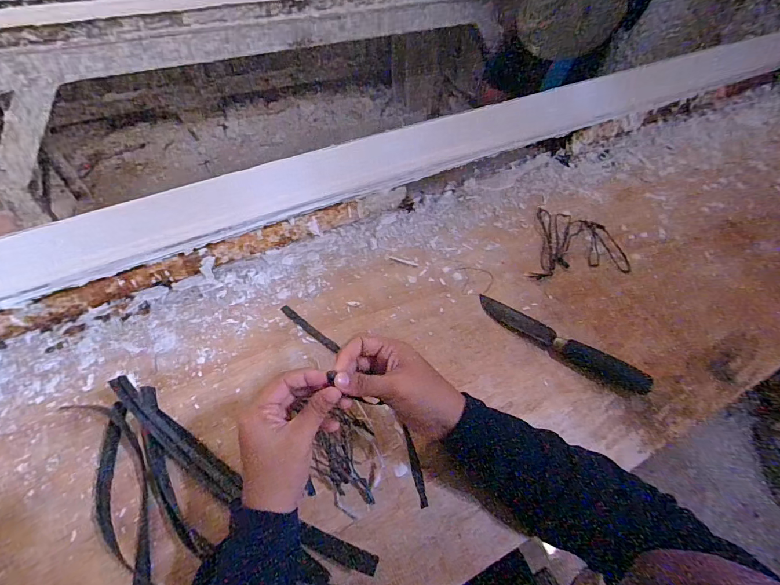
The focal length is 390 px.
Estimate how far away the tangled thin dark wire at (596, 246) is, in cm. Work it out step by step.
Opposite edges: (530, 272), (630, 272)
Physical size across the line of sight ≈ 15.2 cm
Size in the image = 630 − 530 = 100 px
Depth = focal length × physical size / size in the image = 390 × 15.2 / 100 = 59.3 cm
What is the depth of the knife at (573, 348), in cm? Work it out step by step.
Opposite edges: (482, 307), (652, 389)
Physical size across the line of sight ≈ 23.4 cm
Size in the image = √((652 − 482)² + (389 − 307)²) = 189 px
Depth = focal length × physical size / size in the image = 390 × 23.4 / 189 = 48.3 cm
